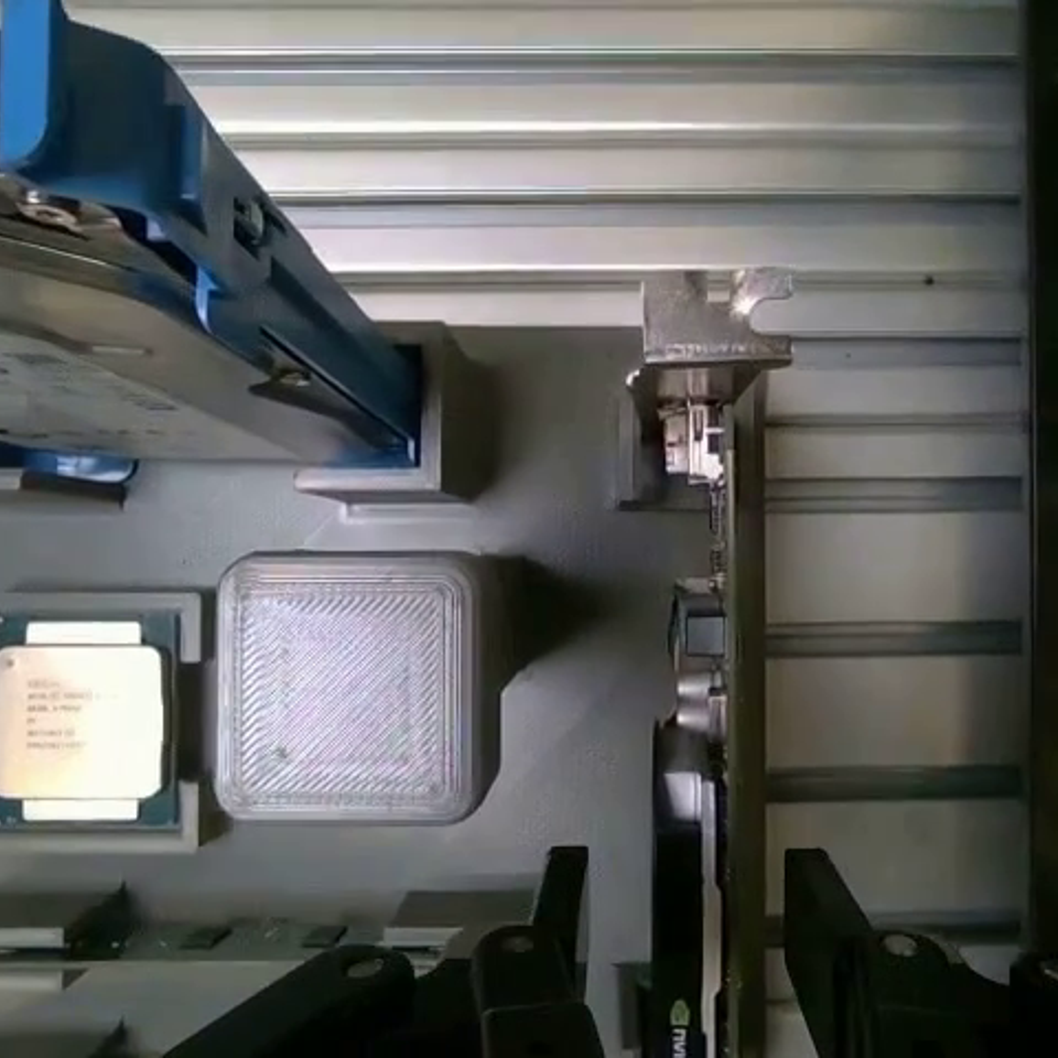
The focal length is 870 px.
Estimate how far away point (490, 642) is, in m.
0.093
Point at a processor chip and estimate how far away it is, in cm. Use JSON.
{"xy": [80, 710], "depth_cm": 21.0}
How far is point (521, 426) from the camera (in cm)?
23.0
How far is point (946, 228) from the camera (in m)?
0.238
